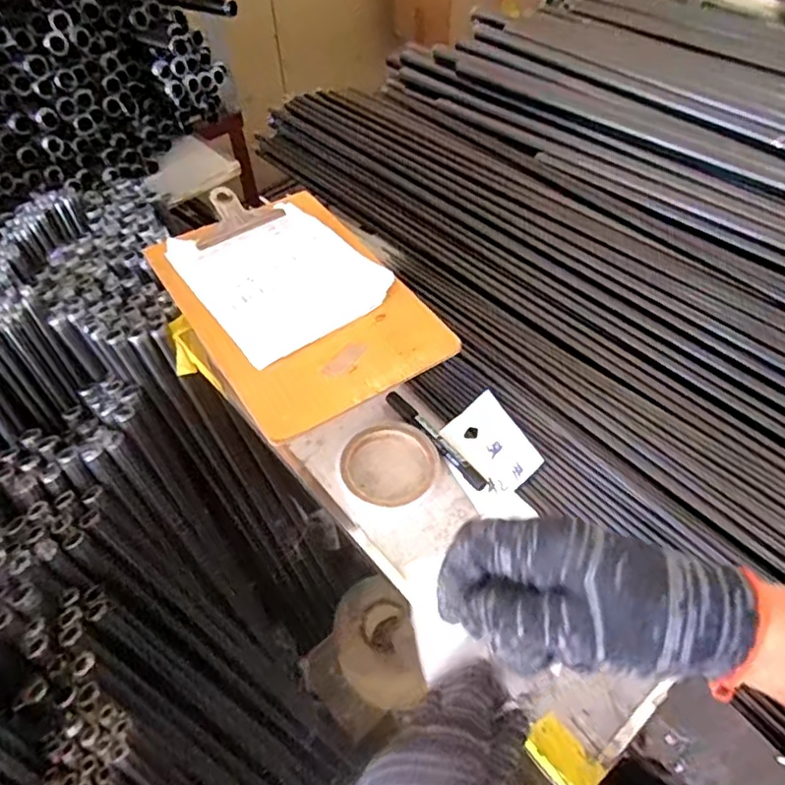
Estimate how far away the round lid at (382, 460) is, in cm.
58.6
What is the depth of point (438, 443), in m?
0.602
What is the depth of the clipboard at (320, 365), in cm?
57.9
